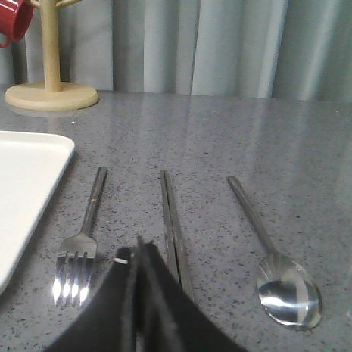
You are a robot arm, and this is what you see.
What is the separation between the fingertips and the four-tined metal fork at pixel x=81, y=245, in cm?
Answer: 13.1 centimetres
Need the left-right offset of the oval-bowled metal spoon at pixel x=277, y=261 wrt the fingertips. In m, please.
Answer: right 0.094 metres
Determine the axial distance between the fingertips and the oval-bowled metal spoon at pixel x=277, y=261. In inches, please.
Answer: 4.6 inches
